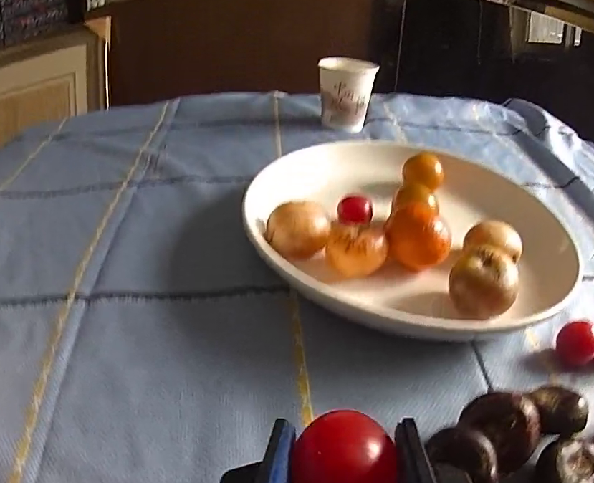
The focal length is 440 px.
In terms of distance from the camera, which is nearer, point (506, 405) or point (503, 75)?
point (506, 405)

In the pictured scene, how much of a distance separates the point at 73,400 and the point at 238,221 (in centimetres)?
19.3

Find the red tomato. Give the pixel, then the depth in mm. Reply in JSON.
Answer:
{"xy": [343, 465], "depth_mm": 98}

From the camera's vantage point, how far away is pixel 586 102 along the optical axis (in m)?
1.288

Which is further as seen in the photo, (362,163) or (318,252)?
(362,163)

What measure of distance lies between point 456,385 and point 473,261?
0.076m

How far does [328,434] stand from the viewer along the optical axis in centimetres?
10.4

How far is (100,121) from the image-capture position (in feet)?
1.887

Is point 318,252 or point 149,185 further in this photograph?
point 149,185

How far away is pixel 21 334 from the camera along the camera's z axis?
251mm

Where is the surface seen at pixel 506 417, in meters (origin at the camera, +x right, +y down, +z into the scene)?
(0.095, 0.078, 0.172)

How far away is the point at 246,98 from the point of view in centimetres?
62.2

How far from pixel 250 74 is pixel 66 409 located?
3.965ft

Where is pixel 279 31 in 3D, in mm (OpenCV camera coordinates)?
(-63, -627, 1209)

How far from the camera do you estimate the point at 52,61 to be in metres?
1.087

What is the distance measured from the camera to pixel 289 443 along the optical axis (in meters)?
0.106

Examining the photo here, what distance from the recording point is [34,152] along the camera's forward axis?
19.44 inches

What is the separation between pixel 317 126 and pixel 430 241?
0.318 metres
